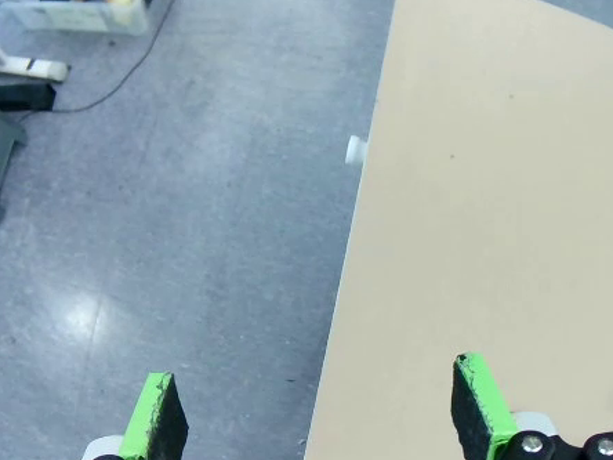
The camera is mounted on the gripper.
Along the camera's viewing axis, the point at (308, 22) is 1.58 m out.
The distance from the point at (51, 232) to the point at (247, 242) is 0.63 m.
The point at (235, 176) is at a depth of 1.44 m.
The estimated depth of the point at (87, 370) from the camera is 1.31 m.
